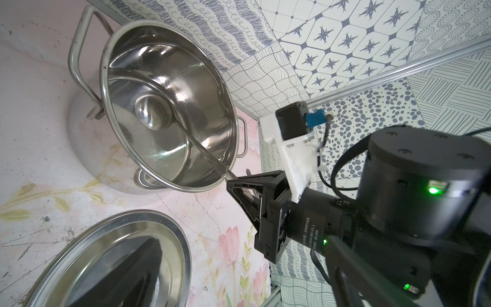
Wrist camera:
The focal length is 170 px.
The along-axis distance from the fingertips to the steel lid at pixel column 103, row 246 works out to 12.5 centimeters.
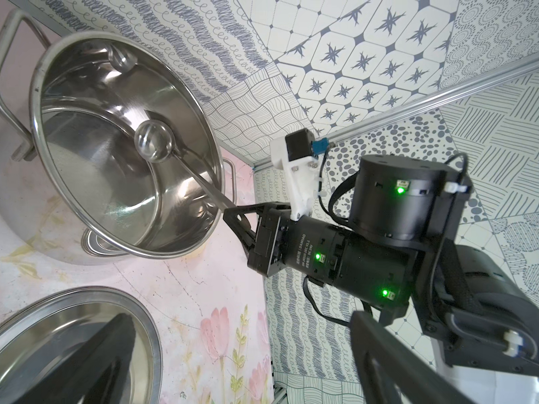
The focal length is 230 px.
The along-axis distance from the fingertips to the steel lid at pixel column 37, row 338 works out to 10.8 centimeters.
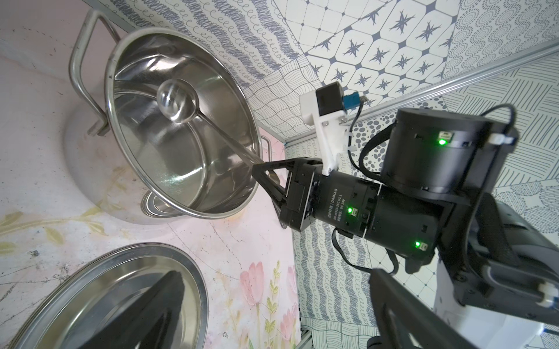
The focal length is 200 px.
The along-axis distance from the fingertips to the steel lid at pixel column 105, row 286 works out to 11.6 centimeters.
